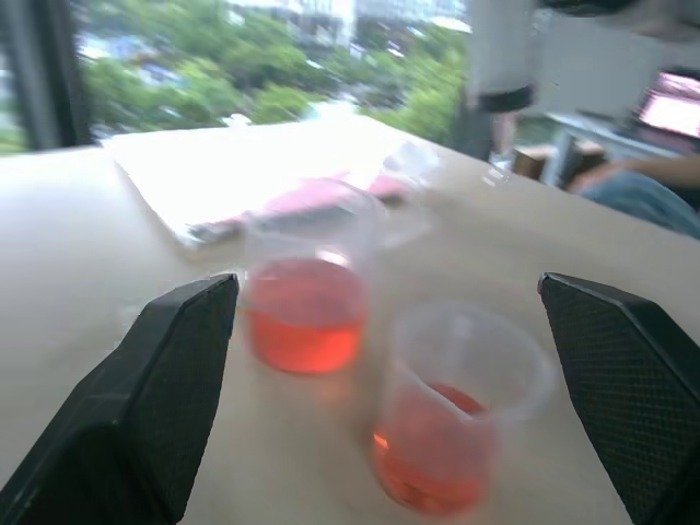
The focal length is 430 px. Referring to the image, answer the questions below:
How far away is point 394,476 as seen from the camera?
215 millimetres

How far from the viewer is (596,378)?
80 mm

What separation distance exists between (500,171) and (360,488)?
615 millimetres

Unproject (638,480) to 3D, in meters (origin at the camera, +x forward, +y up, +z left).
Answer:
(0.068, -0.034, -0.045)

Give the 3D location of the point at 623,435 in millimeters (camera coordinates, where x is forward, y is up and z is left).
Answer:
(72, -28, -45)

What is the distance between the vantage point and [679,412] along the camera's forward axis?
0.061m

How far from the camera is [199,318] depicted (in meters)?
0.076

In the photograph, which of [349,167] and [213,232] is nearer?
[213,232]

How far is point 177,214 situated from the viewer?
39.9 centimetres

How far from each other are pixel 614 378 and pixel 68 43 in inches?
32.09

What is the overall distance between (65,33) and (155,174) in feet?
1.198

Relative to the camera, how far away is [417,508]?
208 millimetres

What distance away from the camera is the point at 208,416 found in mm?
79

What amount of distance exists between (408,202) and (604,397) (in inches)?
18.32

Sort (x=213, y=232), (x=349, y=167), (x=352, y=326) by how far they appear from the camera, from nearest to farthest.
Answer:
(x=352, y=326)
(x=213, y=232)
(x=349, y=167)

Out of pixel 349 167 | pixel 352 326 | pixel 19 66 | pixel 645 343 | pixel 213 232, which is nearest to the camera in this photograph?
pixel 645 343

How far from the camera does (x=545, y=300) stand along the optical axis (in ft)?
0.330

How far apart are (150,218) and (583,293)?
413 mm

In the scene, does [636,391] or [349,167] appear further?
[349,167]

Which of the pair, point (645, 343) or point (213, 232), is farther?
point (213, 232)

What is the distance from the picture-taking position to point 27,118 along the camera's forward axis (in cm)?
75.3

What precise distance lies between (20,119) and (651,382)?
99.1 centimetres

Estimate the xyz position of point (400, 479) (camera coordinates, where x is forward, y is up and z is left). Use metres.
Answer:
(0.211, -0.105, -0.024)
